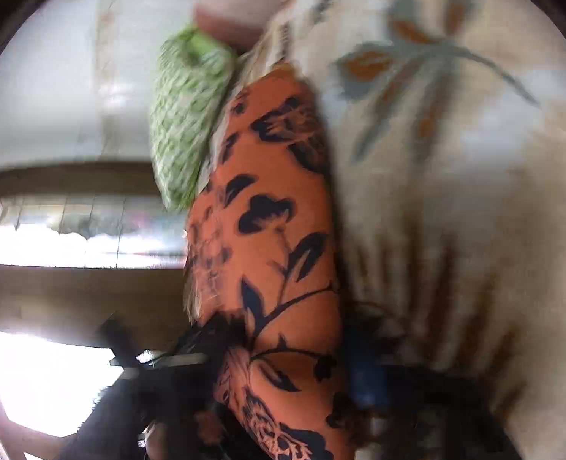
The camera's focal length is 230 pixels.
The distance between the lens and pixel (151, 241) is 103.6 centimetres.
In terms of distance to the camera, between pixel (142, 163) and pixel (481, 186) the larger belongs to pixel (142, 163).
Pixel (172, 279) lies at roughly 103.1 centimetres from the camera.
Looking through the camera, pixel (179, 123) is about 48.7 centimetres away.
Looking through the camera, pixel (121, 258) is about 95.1 centimetres away.
